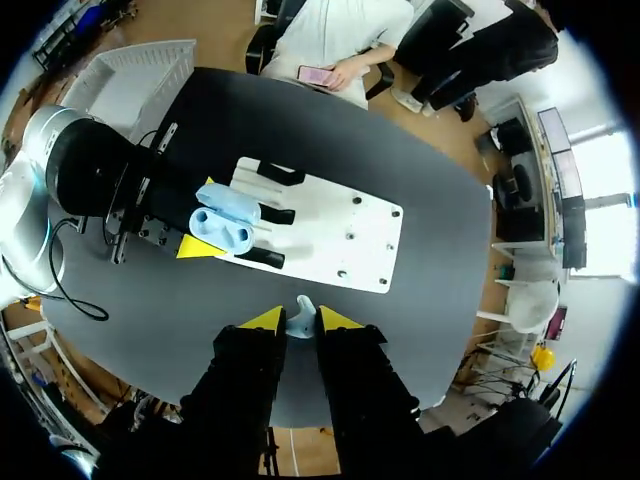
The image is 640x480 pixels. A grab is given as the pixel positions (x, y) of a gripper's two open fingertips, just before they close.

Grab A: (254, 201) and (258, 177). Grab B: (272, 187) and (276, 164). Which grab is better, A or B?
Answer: B

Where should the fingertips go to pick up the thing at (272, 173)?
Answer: [[275, 190], [283, 164]]

